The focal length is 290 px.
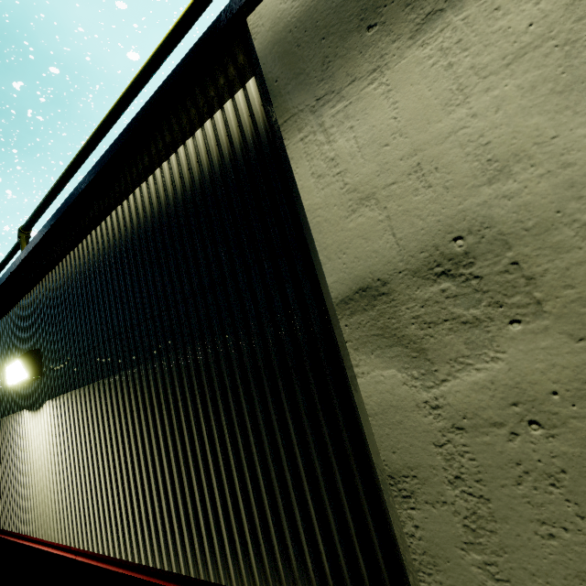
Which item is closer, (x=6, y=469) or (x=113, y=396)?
(x=113, y=396)

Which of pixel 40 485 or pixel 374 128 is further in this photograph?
pixel 40 485

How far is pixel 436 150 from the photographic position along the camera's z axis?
2.68ft

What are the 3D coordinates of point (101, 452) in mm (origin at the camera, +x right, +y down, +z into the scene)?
(-1444, 1202, 2205)

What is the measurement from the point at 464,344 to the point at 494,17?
2.77 feet

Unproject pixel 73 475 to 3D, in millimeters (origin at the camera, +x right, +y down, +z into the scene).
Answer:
(-1827, 1522, 2441)

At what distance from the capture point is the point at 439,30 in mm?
823

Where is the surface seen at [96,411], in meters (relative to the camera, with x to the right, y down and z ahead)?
(-1.51, 0.91, 2.26)

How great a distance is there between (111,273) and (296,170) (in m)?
1.80

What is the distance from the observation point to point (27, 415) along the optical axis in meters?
3.06

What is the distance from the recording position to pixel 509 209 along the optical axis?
2.38 feet

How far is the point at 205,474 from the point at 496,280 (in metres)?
1.65

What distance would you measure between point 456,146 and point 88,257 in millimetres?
2666

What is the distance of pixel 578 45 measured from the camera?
0.66m

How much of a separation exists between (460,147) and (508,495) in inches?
35.0

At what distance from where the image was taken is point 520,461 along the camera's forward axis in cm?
70

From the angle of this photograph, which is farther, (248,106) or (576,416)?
(248,106)

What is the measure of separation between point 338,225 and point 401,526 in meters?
0.92

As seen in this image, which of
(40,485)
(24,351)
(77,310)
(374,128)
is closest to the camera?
(374,128)

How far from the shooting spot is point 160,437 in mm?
1812

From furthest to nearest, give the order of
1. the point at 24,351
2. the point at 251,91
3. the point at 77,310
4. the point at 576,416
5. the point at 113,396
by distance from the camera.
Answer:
the point at 24,351
the point at 77,310
the point at 113,396
the point at 251,91
the point at 576,416

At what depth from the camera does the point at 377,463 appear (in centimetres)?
91

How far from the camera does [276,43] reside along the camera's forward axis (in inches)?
44.6
